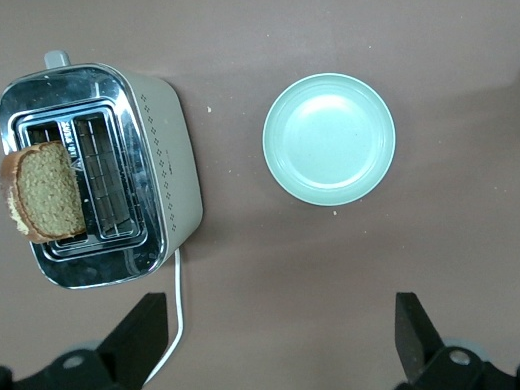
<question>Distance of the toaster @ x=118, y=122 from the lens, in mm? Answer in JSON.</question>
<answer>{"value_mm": 417}</answer>
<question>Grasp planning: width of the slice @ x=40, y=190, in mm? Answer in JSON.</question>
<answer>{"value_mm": 74}</answer>
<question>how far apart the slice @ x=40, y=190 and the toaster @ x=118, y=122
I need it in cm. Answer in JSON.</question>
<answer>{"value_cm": 11}</answer>
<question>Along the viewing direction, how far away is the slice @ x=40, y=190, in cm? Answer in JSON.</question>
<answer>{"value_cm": 40}</answer>
